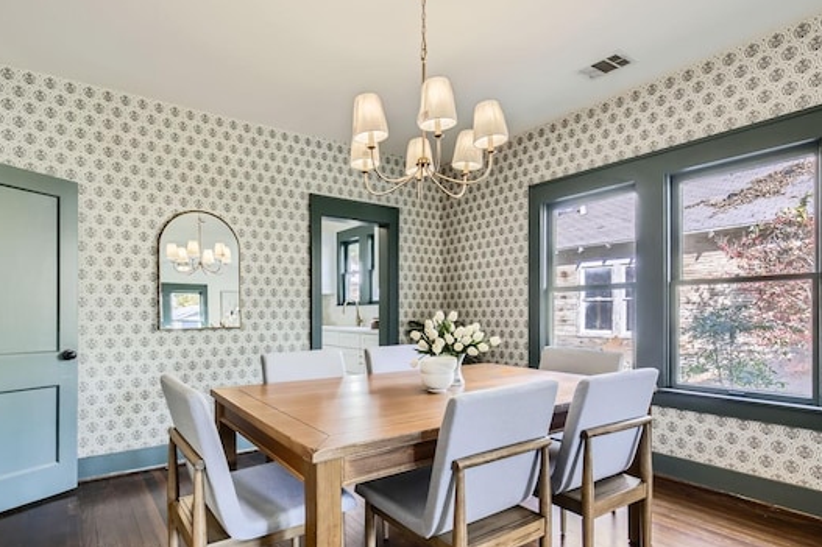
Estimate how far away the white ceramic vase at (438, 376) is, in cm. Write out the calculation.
Edges: (418, 366), (458, 366)
Physical size ≈ 18.7 cm
Apparent size = 458 - 418 = 40 px
Focal length ≈ 460 px
Depth = focal length × physical size / apparent size = 460 × 18.7 / 40 = 215.1 cm
